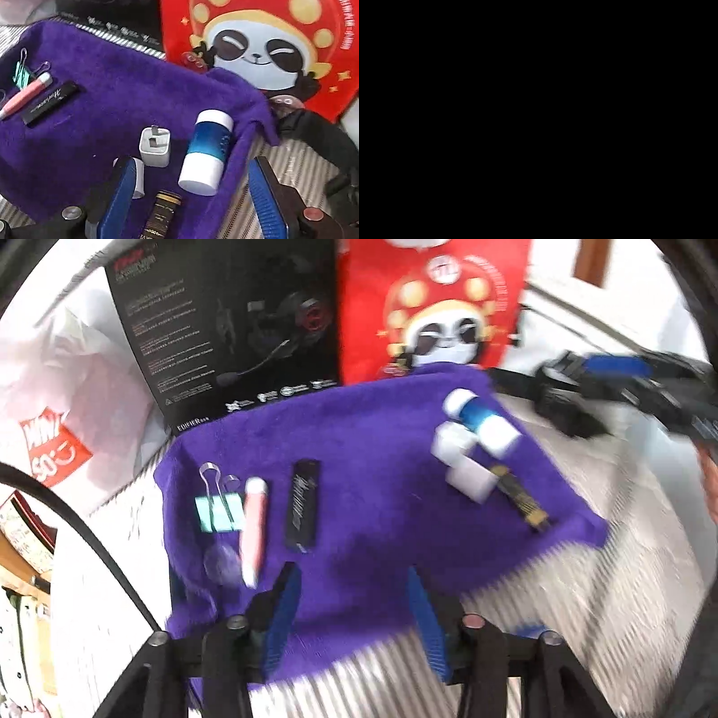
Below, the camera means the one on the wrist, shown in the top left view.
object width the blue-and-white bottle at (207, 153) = 35 millimeters
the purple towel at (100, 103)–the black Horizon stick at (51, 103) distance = 60 millimeters
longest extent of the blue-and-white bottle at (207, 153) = 82 millimeters
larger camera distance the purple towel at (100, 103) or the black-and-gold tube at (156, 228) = the purple towel
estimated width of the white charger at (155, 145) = 28 millimeters
